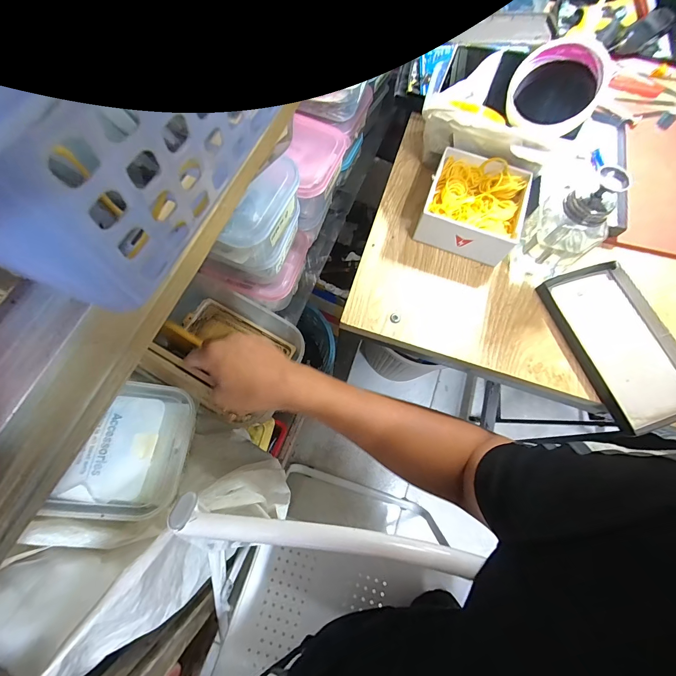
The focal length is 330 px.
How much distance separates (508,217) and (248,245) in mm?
284

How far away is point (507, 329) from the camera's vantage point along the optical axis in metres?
0.35

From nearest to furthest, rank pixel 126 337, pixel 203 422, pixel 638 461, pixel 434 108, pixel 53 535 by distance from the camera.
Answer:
pixel 126 337
pixel 638 461
pixel 53 535
pixel 434 108
pixel 203 422

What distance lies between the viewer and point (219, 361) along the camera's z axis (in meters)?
0.33

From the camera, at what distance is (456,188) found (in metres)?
0.38

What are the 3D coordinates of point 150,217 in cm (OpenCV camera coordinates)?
(-4.6, -3.0, 8.1)

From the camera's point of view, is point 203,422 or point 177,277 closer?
point 177,277

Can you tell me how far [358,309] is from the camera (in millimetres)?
355

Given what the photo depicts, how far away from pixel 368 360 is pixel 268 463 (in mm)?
677

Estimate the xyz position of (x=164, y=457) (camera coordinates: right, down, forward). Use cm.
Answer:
(-18.1, 12.4, 34.4)

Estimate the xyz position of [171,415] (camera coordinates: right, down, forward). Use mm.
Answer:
(-180, 84, 357)

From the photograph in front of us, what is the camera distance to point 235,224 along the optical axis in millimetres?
354

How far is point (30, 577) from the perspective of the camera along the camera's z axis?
280 mm

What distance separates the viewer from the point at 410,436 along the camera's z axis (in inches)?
13.79

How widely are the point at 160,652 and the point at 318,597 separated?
0.26m

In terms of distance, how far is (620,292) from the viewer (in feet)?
1.22

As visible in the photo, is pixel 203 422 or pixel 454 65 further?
pixel 454 65

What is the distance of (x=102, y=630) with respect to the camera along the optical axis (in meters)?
0.24

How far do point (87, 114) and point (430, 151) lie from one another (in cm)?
41.8

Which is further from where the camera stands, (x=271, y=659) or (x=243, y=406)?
(x=271, y=659)

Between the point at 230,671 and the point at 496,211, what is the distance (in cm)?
70.6

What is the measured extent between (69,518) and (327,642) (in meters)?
0.33

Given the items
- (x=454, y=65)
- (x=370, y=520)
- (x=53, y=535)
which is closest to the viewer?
(x=53, y=535)
